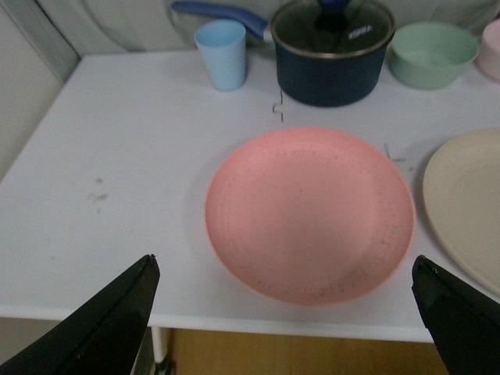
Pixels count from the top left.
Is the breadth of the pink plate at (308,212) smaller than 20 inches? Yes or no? yes
